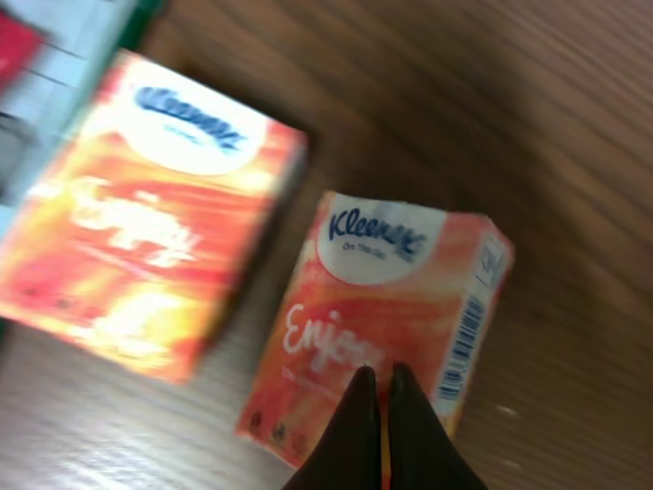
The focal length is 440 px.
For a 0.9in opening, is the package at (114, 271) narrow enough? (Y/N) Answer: N
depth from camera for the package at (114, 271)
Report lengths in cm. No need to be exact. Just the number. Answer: 11
